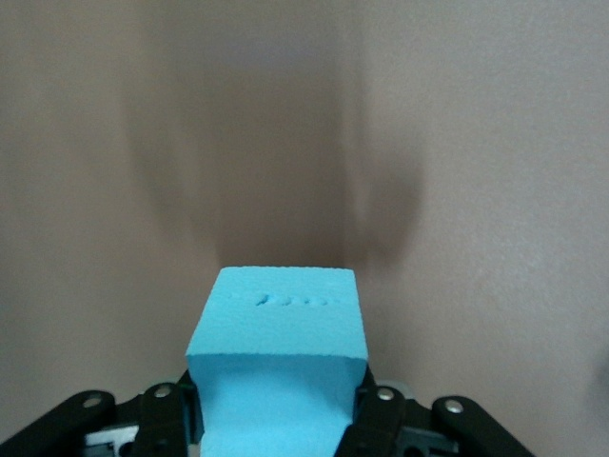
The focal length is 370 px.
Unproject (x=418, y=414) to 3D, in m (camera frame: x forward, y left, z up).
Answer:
(0.112, -0.034, -0.056)

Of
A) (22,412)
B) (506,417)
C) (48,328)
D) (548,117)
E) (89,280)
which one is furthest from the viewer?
(22,412)

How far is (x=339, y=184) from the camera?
0.573 ft

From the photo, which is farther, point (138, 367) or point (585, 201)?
point (138, 367)

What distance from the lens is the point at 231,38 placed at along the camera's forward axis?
16.7 cm

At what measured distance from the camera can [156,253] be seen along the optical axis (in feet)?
0.695

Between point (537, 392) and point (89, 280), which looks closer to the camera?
point (537, 392)

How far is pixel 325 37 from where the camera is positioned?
15.8cm

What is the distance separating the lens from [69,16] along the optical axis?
0.601 ft

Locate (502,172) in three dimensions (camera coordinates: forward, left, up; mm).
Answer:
(156, -83, 25)

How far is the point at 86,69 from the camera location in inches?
7.45

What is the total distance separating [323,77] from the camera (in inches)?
6.40

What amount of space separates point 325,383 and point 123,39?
184 mm

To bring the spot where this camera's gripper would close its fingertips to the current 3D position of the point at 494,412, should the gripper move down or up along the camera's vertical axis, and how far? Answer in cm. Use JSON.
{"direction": "down", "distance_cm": 3.1}

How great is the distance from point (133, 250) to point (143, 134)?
0.068 meters

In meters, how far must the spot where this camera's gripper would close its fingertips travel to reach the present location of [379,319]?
0.056

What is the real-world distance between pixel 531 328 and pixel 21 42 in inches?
11.64

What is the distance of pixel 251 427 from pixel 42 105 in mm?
202

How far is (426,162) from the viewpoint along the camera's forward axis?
162 millimetres

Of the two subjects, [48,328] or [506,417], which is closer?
[506,417]

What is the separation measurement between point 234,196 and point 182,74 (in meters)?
0.064

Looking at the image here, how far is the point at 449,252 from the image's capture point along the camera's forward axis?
17.1 cm

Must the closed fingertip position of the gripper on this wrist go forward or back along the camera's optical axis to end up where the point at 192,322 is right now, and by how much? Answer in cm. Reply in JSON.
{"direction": "forward", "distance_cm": 5.6}

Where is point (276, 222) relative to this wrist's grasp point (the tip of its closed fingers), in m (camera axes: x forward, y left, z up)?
(0.024, 0.005, 0.067)

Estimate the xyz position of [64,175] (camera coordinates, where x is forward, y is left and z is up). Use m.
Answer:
(0.212, 0.141, 0.033)

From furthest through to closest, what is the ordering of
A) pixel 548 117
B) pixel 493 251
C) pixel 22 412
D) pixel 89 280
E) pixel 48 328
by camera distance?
1. pixel 22 412
2. pixel 48 328
3. pixel 89 280
4. pixel 493 251
5. pixel 548 117

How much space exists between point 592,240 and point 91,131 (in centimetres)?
24.9
